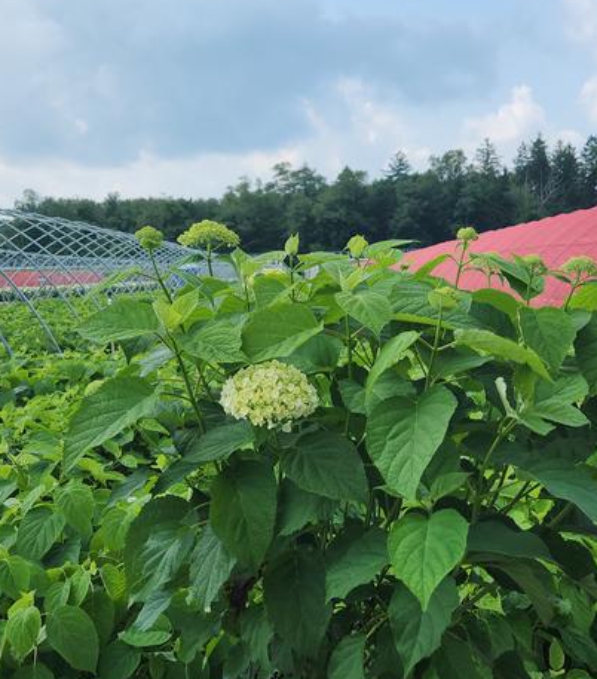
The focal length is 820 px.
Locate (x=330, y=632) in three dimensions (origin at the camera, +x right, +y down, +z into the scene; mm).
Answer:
(60, 540, 1562)

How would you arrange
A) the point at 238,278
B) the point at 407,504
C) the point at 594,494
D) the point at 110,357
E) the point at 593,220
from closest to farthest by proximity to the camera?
the point at 594,494
the point at 407,504
the point at 238,278
the point at 110,357
the point at 593,220

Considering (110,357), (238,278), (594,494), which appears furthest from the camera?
(110,357)

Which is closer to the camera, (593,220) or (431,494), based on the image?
(431,494)

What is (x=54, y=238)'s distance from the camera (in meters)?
19.8

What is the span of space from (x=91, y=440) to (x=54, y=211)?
5926cm

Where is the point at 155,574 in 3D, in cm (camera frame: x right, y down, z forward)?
(-25, 41, 149)

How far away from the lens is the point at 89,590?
197 centimetres

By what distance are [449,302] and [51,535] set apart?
4.14ft

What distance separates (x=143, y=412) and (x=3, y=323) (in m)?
9.10

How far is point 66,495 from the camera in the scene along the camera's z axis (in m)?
2.06

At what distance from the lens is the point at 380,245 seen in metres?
1.78

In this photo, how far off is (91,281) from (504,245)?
1078cm

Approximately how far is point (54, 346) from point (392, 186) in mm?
58329

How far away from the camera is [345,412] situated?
58.5 inches

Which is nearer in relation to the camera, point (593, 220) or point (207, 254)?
point (207, 254)

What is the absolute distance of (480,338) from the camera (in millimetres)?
1181

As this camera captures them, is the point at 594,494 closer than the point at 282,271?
Yes

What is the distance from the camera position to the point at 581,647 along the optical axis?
2.00 m

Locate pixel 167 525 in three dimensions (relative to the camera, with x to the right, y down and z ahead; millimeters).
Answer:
(-237, 333, 1514)

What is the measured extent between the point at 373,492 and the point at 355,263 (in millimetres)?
494

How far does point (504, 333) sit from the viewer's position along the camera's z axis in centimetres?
136

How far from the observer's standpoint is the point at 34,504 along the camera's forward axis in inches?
89.0
